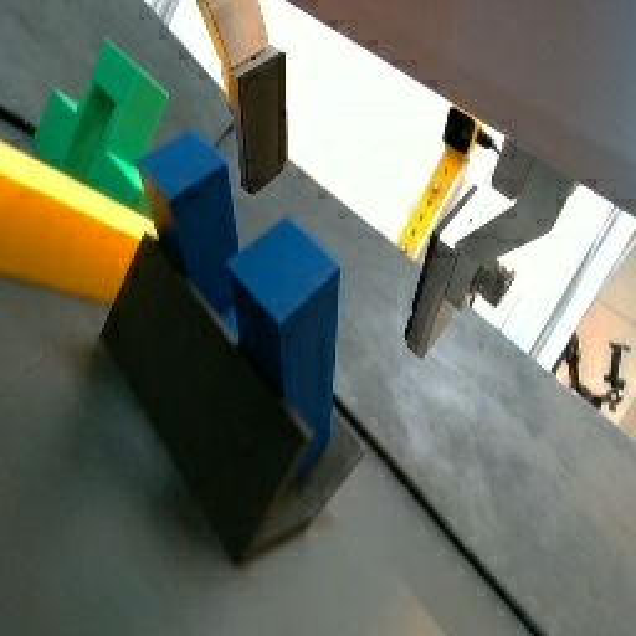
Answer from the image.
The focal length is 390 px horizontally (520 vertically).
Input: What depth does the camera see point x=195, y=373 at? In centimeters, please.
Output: 16.9cm
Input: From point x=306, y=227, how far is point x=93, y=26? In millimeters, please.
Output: 301mm
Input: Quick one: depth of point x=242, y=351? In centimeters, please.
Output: 16.0cm
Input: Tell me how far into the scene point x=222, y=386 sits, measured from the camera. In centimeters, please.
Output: 16.1cm
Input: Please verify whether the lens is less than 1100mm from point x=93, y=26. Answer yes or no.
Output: yes
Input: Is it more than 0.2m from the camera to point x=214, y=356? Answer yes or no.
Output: no
